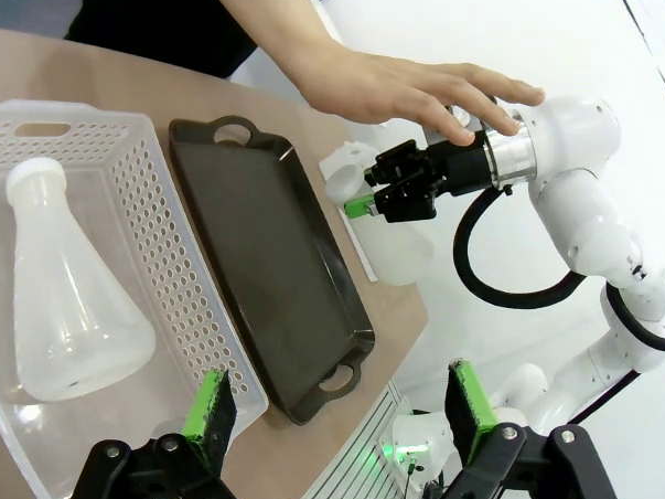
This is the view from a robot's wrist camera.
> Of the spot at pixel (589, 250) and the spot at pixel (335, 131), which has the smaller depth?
the spot at pixel (589, 250)
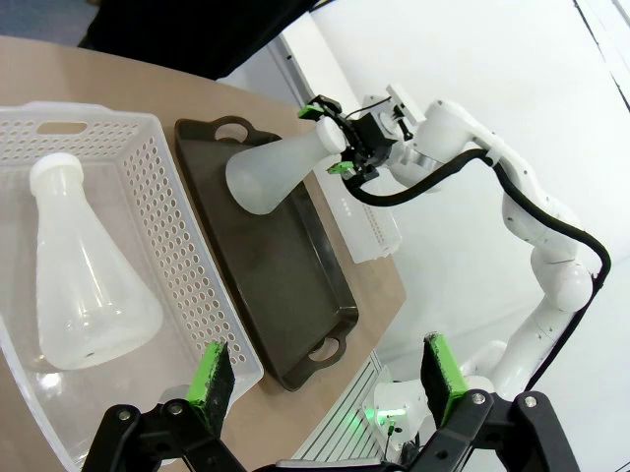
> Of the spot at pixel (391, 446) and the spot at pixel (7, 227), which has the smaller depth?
the spot at pixel (7, 227)
